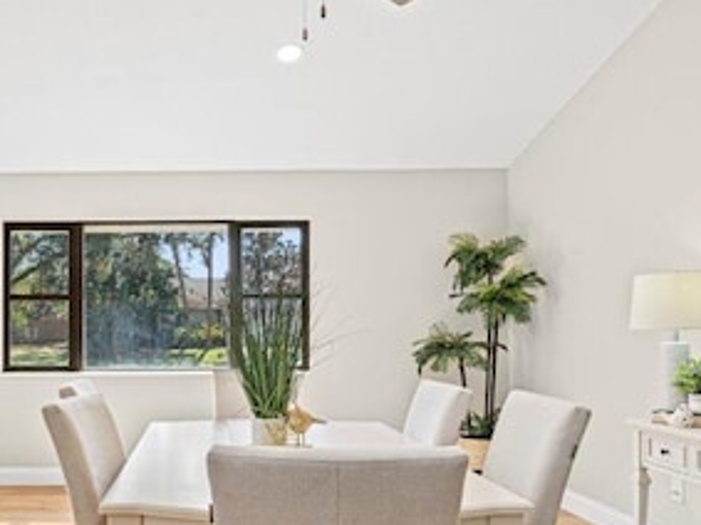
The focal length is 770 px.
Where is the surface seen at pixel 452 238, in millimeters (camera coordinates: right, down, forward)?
(649, -145, 5604)

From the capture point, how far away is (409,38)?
437 centimetres

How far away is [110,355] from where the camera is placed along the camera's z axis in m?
5.40

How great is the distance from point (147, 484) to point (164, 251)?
12.2ft

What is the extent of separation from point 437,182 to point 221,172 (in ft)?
5.07

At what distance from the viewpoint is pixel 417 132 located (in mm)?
5348

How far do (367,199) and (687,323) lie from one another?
256cm

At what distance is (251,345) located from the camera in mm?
2368

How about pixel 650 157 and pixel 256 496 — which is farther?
pixel 650 157

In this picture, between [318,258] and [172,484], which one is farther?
[318,258]

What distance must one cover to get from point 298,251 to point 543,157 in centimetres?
170

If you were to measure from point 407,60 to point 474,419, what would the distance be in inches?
92.6

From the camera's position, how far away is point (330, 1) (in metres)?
4.00

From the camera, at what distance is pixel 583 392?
15.9 feet

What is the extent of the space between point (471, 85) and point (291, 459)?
3797 mm

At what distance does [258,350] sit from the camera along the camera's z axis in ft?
7.74

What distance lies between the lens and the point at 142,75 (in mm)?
4367

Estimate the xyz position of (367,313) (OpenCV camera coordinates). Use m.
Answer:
(0.09, 0.37, 5.66)

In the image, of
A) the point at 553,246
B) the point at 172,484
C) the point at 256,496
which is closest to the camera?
the point at 256,496

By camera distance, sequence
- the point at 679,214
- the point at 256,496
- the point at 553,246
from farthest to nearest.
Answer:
the point at 553,246
the point at 679,214
the point at 256,496

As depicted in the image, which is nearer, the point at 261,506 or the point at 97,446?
the point at 261,506

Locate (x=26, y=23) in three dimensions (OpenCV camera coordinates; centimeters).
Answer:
(-169, -125, 385)

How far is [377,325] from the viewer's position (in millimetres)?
5665
